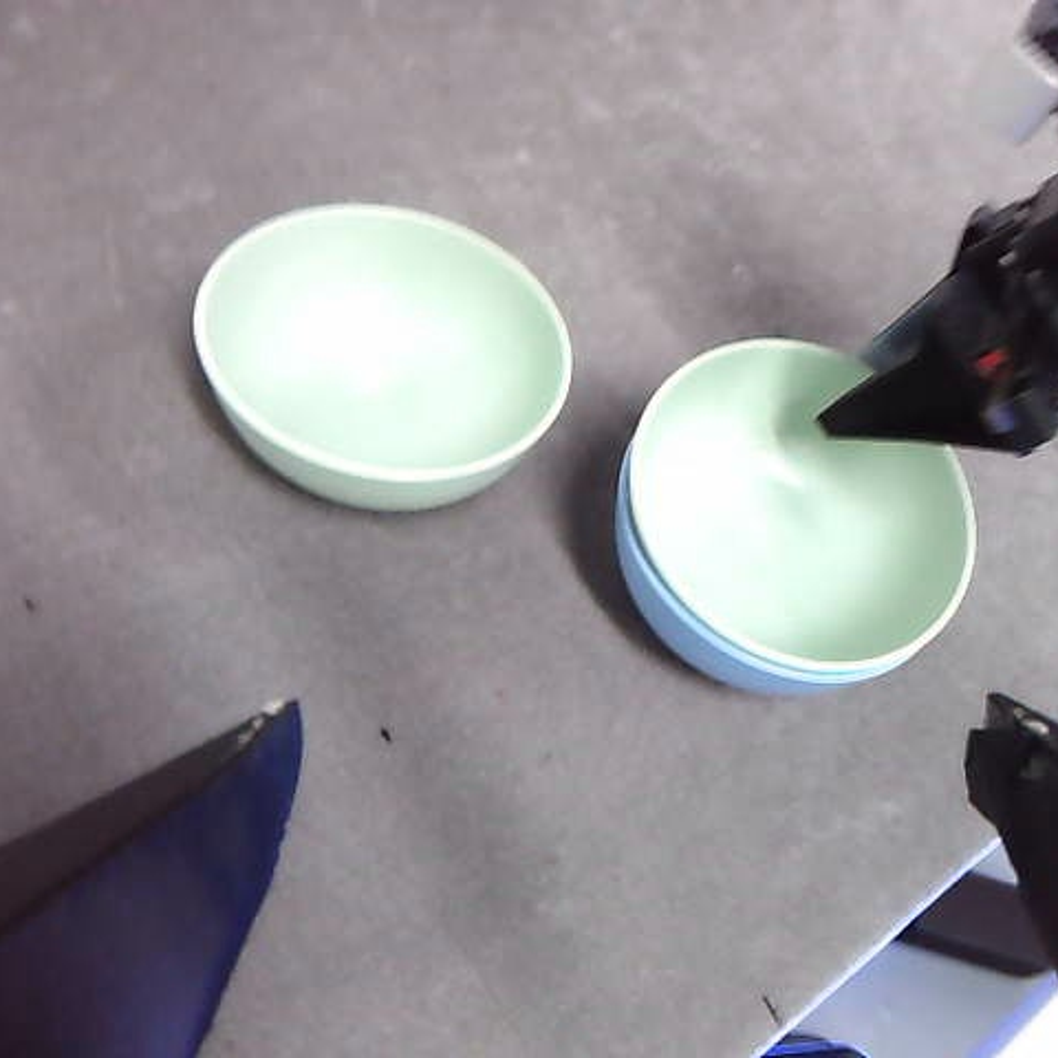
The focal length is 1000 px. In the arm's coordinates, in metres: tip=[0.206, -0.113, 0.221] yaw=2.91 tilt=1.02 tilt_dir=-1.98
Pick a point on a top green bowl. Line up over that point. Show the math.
Top green bowl: at (818, 549)
Going straight down, the gripper lands at: (441, 1038)
Offset right in the image ~ 0.136 m
Offset up in the image ~ 0.192 m
Image right, in the arm's axes = (cos(yaw), sin(yaw)) = (cos(2.91), sin(2.91)) = (-0.973, 0.230)
Image up, in the arm's axes = (-sin(yaw), cos(yaw)) = (-0.230, -0.973)
Move = offset right * image right + offset up * image up = 0.136 * (-0.973, 0.230) + 0.192 * (-0.230, -0.973) = (-0.176, -0.156) m
Target = tip + move = (0.206, -0.113) + (-0.176, -0.156) = (0.030, -0.269) m
Length of the move = sqrt((-0.176)**2 + (-0.156)**2) = 0.235 m
Lined up already (within 0.02 m)? 0.235 >= 0.02, so no
